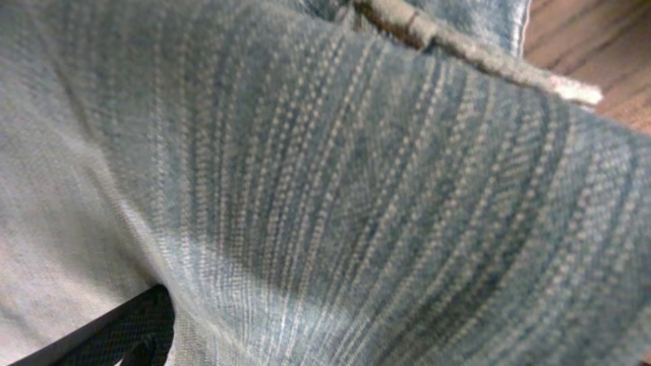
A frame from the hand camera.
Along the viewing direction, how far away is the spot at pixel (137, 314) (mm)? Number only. 78
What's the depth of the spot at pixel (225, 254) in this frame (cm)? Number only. 7.8
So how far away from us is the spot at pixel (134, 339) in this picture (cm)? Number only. 7.6
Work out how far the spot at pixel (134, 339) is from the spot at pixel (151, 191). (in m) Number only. 0.035
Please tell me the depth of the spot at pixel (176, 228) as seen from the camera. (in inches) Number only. 3.1
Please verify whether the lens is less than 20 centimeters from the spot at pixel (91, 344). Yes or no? yes
